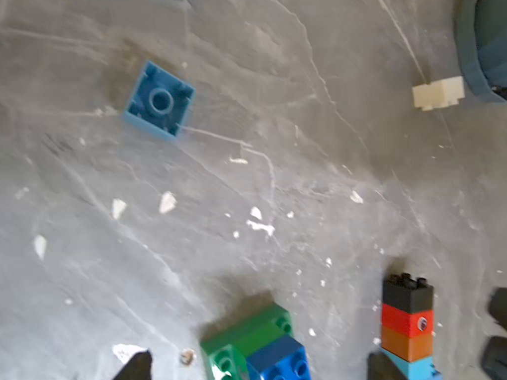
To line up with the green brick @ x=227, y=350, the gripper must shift left.
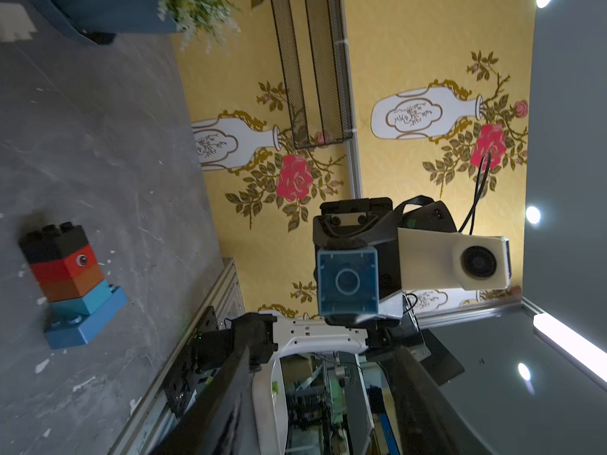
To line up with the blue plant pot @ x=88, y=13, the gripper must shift left.
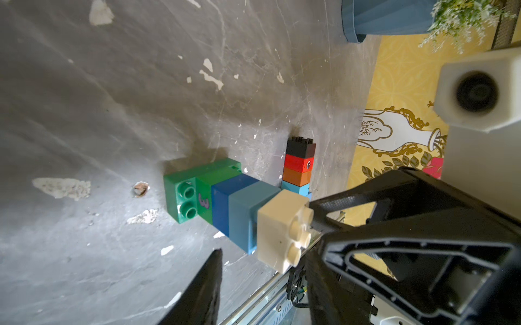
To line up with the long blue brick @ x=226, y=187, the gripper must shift left.
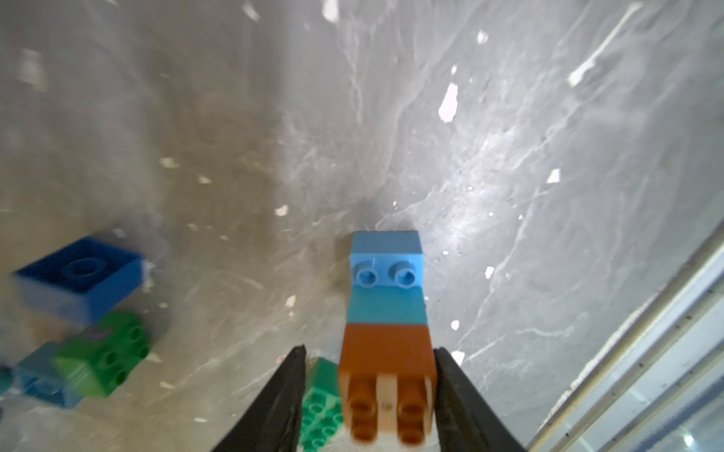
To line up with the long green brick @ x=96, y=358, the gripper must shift left.
